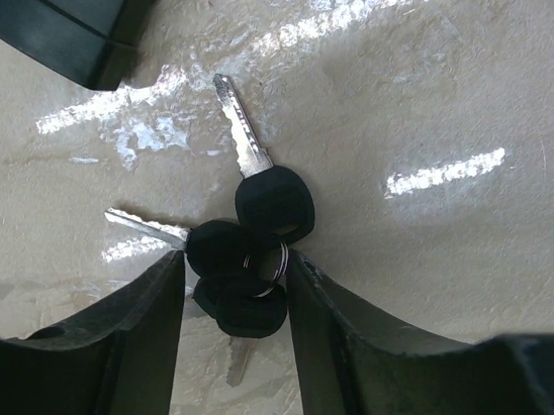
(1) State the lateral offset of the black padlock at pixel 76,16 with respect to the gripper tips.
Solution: left by 0.046 meters
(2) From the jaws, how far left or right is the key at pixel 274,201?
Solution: right by 0.014 meters
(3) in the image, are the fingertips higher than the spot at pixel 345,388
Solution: yes
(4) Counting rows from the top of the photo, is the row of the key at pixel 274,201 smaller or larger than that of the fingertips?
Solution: smaller
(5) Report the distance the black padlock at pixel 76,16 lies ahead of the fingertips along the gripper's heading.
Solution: about 0.034 meters
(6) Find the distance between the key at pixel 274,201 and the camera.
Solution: about 0.135 meters
